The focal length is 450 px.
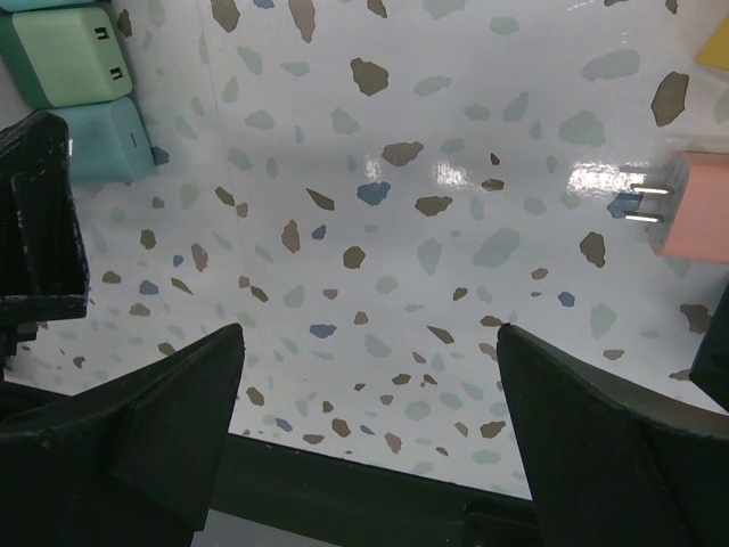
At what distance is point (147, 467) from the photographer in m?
0.086

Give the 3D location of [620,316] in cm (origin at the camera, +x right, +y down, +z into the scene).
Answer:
(12.9, 1.9, 23.2)

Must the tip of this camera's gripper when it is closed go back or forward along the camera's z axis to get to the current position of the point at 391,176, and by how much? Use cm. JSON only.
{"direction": "forward", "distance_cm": 8.1}

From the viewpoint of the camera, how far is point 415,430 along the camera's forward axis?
316 mm

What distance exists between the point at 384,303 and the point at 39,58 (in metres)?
0.211

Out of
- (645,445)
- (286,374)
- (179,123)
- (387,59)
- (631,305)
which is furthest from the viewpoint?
(286,374)

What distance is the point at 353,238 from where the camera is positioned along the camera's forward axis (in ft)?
0.836

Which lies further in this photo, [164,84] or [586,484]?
[164,84]

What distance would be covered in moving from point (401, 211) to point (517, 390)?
0.436 ft

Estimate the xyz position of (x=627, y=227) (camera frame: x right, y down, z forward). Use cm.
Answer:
(12.0, -2.5, 21.0)

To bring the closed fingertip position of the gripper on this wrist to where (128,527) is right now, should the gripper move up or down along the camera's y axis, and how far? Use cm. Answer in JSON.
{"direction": "down", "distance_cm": 2.6}

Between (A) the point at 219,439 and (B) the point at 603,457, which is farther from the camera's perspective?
(A) the point at 219,439

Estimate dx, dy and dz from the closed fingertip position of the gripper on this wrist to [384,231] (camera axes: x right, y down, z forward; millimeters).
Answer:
(7, -45, 98)

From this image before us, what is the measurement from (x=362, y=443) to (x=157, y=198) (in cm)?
22.4

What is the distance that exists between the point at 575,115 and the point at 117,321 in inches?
13.60

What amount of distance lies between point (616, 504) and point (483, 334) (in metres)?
0.186

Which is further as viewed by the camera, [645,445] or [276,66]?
[276,66]

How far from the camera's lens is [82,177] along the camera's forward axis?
241 mm

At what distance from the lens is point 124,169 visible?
0.237m

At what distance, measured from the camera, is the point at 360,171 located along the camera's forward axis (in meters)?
0.234

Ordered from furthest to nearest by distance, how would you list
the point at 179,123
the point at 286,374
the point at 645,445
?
the point at 286,374 > the point at 179,123 > the point at 645,445

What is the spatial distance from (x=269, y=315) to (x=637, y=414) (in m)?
0.253

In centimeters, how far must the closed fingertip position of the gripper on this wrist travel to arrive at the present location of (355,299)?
12.6

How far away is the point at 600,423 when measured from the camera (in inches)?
3.23

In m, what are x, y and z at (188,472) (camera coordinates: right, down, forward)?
(-0.044, 0.045, 0.105)

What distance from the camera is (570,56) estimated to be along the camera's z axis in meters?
0.184

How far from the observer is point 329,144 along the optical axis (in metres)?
0.232
